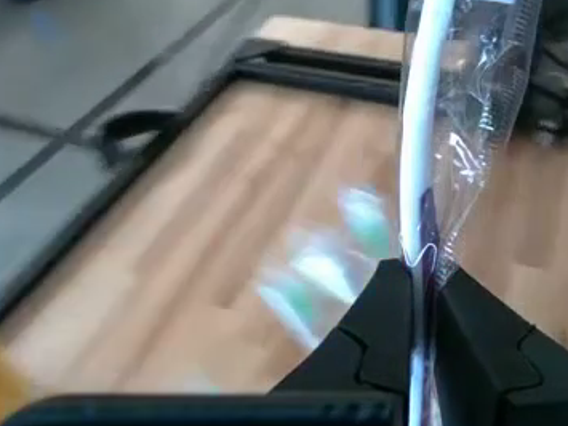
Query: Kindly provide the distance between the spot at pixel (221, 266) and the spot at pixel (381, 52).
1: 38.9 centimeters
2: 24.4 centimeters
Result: 1: 38.9 centimeters
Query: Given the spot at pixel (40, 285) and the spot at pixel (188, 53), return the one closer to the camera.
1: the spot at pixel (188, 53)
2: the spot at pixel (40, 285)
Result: 2: the spot at pixel (40, 285)
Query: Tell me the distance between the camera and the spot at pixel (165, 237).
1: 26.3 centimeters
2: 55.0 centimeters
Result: 2: 55.0 centimeters
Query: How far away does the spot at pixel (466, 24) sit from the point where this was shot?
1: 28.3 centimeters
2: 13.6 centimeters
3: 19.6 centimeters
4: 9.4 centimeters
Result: 4: 9.4 centimeters
